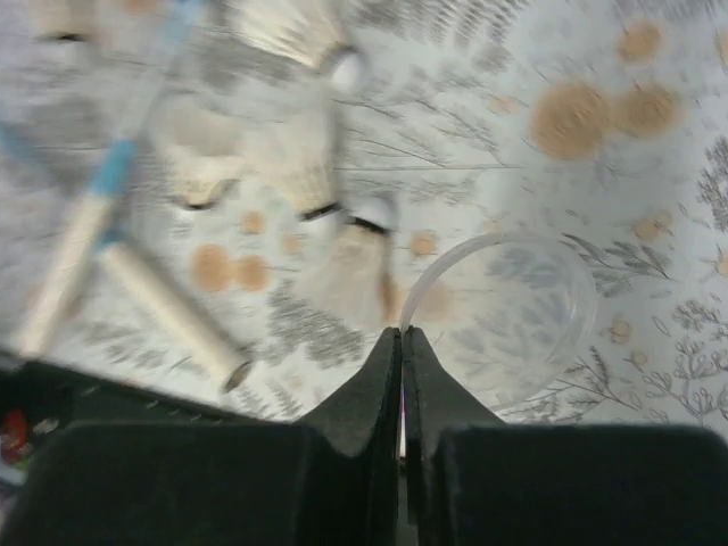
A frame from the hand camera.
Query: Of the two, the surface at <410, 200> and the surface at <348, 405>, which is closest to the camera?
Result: surface at <348, 405>
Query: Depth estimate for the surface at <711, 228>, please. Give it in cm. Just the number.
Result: 25.8
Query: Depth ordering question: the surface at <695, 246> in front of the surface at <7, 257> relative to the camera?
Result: Yep.
